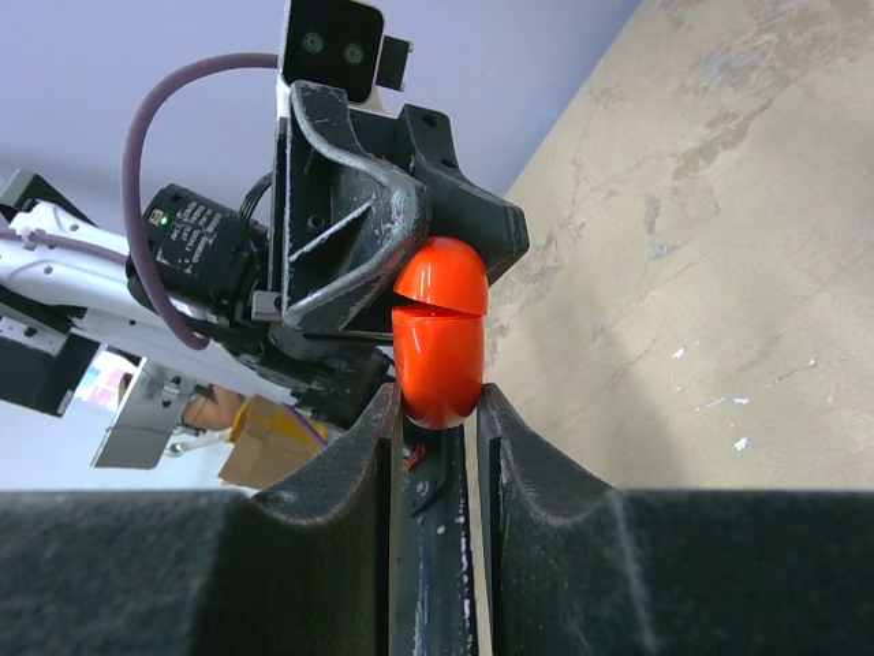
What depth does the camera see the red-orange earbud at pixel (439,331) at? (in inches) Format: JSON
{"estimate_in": 5.0}

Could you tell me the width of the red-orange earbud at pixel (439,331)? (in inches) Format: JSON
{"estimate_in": 0.9}

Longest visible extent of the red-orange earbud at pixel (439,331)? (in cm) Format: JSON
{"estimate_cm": 4.8}

